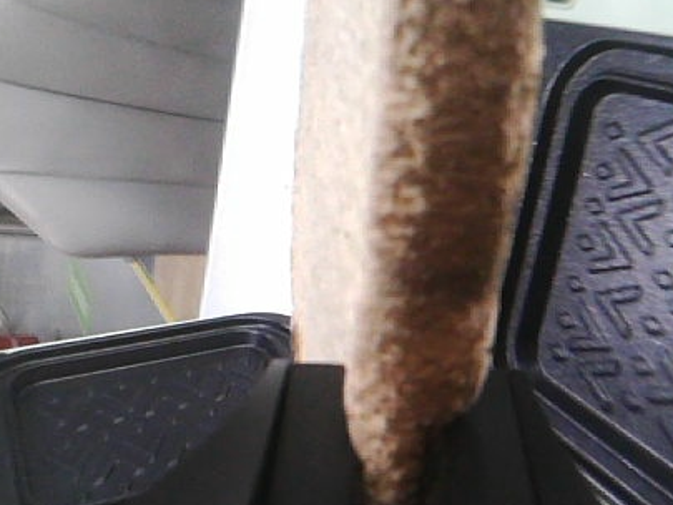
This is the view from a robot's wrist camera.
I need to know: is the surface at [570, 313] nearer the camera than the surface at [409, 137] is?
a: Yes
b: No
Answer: b
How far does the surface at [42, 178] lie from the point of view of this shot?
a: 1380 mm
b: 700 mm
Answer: a
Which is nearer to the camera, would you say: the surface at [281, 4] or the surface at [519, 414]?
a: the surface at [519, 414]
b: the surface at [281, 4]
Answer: a
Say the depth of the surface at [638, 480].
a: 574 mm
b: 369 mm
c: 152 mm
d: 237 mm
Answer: d
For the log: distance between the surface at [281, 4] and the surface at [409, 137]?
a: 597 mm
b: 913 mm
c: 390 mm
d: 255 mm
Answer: a
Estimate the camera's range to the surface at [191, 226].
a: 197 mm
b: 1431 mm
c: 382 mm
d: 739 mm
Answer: b
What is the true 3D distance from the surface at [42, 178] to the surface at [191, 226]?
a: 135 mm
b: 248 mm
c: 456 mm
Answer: b
